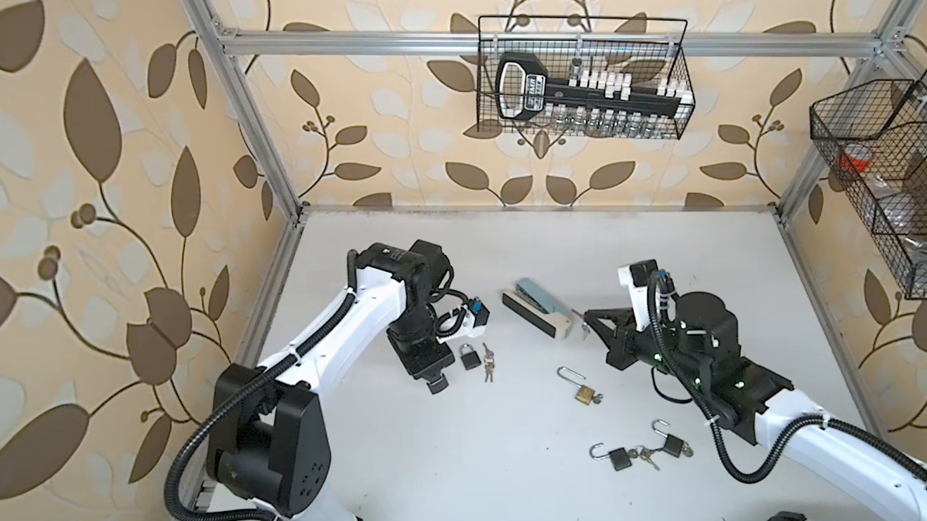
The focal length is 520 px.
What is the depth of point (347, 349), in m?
0.523
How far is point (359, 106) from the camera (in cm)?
105.8
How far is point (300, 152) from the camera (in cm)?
114.6
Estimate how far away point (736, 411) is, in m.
0.587
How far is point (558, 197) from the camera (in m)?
1.252
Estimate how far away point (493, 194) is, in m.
1.241
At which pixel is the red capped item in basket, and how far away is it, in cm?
(857, 157), 89.1 cm
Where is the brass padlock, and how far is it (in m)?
(585, 395), 0.928 m
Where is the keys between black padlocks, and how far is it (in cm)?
(644, 452), 86.6 cm
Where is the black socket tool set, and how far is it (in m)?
(573, 98), 0.840 m
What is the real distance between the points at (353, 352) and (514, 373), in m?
0.479
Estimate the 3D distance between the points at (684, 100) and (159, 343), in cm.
92.8
